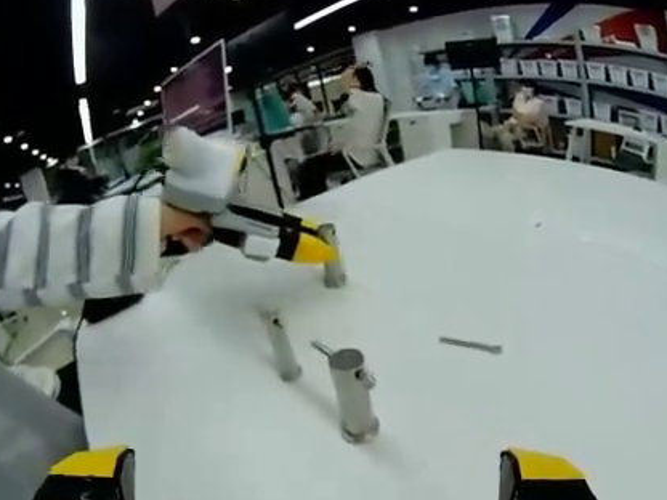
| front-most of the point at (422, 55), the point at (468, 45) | The point at (468, 45). |
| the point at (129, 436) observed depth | 0.21 m. |
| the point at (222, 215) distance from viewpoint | 0.31 m. |
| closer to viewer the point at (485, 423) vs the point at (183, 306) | The point at (485, 423). |
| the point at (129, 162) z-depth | 4.46 m. |
